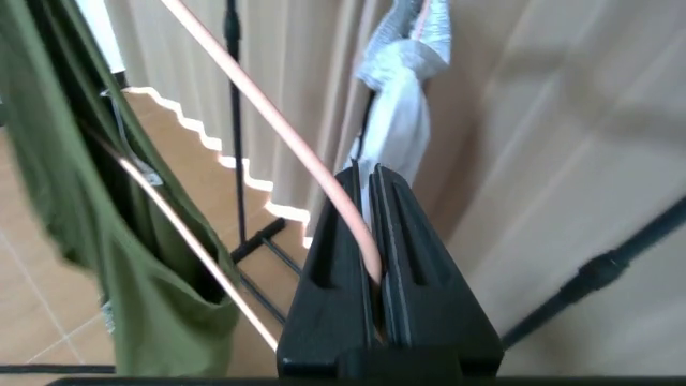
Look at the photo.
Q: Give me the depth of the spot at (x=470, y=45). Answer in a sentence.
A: From the viewpoint of this photo, the spot at (x=470, y=45) is 60.6 cm away.
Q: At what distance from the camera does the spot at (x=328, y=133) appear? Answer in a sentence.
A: The spot at (x=328, y=133) is at a depth of 94.7 cm.
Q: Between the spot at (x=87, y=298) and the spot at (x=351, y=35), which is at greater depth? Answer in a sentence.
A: Of the pair the spot at (x=87, y=298) and the spot at (x=351, y=35), the one farther out is the spot at (x=87, y=298).
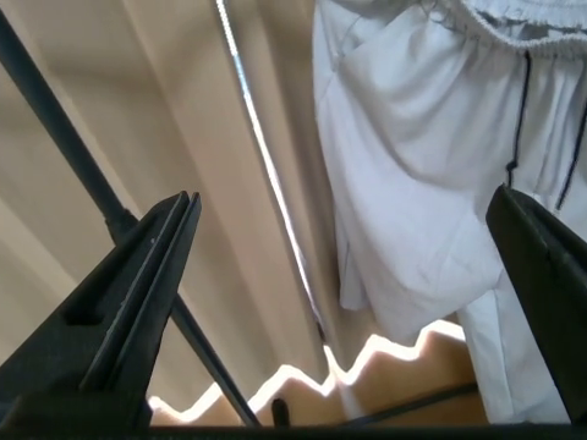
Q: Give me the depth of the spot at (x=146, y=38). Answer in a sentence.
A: From the viewpoint of this photo, the spot at (x=146, y=38) is 52.6 cm away.
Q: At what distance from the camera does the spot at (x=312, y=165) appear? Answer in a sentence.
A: The spot at (x=312, y=165) is at a depth of 66.0 cm.
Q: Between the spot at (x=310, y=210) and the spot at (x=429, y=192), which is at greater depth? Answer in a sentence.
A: Of the pair the spot at (x=310, y=210) and the spot at (x=429, y=192), the one farther out is the spot at (x=310, y=210).
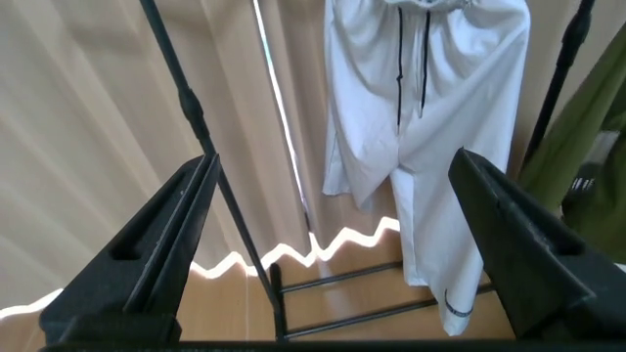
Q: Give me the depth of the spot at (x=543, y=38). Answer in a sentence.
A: From the viewpoint of this photo, the spot at (x=543, y=38) is 79.4 cm away.
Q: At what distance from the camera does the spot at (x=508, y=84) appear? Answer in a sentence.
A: The spot at (x=508, y=84) is at a depth of 42.1 cm.
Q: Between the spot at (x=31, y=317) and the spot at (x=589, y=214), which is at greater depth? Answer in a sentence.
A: Of the pair the spot at (x=31, y=317) and the spot at (x=589, y=214), the one farther out is the spot at (x=31, y=317).
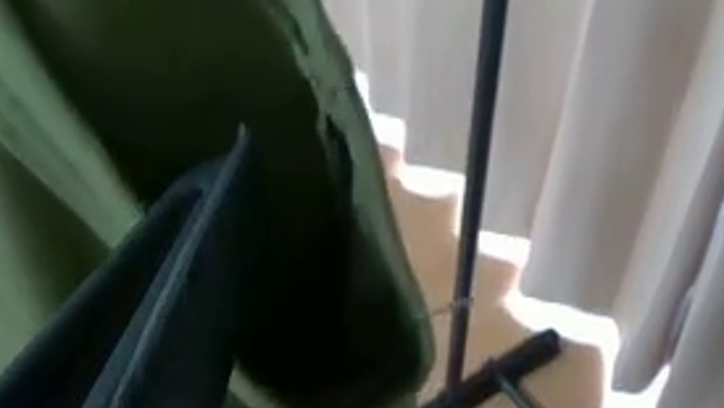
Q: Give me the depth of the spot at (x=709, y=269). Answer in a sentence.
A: From the viewpoint of this photo, the spot at (x=709, y=269) is 93.3 cm away.
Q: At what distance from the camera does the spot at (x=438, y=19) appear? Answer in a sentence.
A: The spot at (x=438, y=19) is at a depth of 114.5 cm.
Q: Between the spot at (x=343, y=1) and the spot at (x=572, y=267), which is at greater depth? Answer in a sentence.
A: Of the pair the spot at (x=343, y=1) and the spot at (x=572, y=267), the one farther out is the spot at (x=343, y=1).
